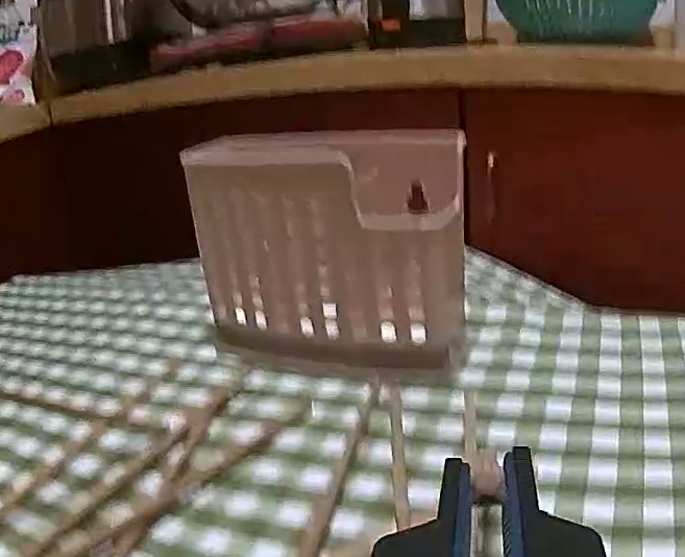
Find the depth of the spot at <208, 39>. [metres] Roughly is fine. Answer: About 0.96 m.
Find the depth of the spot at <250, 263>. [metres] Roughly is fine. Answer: About 0.42 m.
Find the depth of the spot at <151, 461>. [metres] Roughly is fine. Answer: About 0.35 m.
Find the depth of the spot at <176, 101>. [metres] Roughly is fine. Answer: About 0.86 m.
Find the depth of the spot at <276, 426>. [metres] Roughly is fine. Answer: About 0.36 m.
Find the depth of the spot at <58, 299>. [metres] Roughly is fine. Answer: About 0.62 m.
